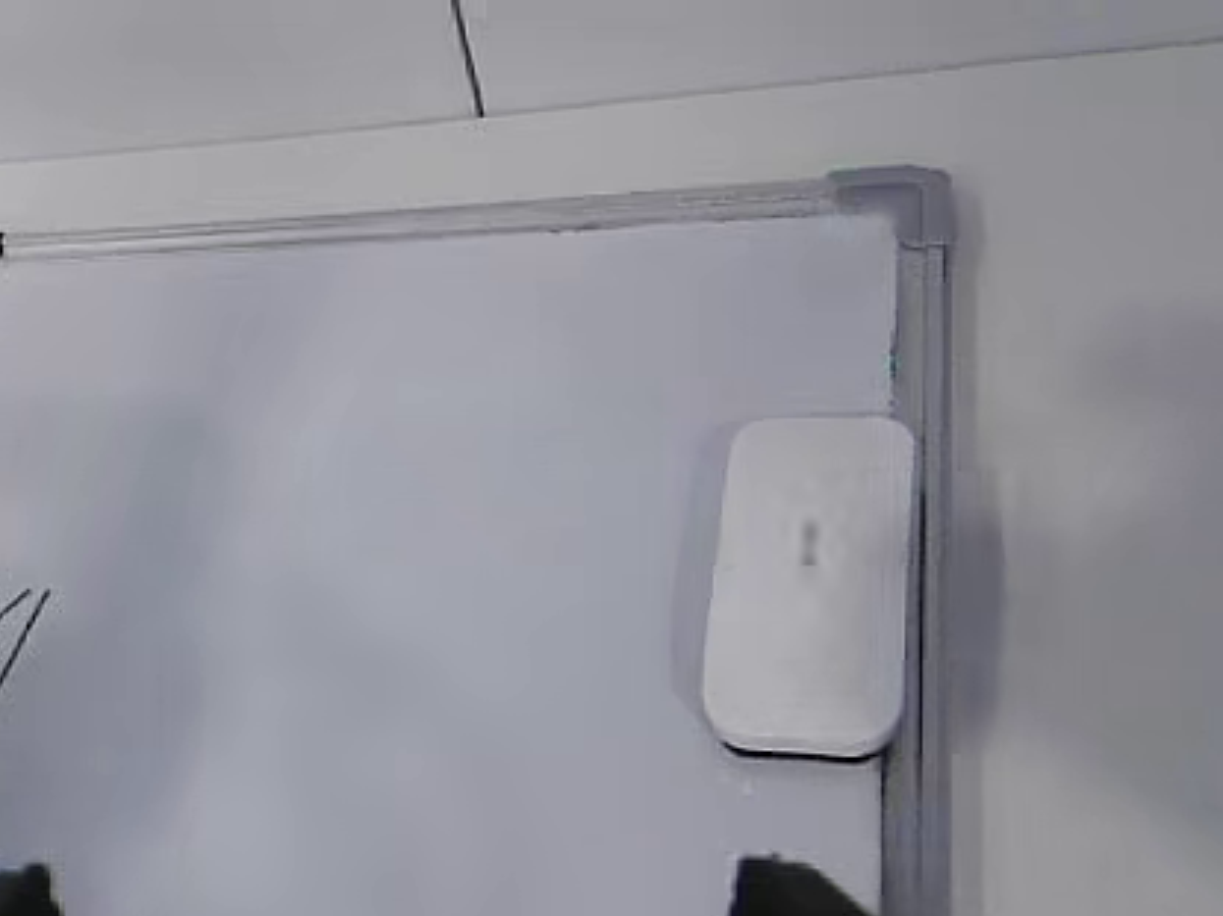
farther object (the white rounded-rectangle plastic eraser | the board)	board
